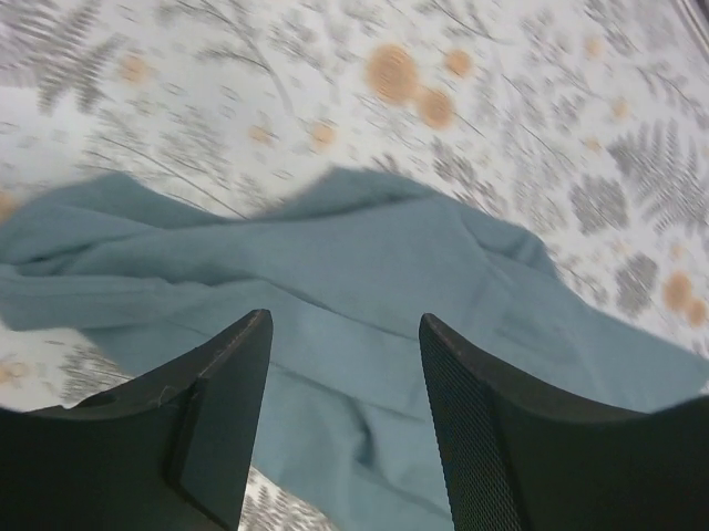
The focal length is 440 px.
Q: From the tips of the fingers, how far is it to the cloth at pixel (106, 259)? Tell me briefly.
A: 15.3cm in a straight line.
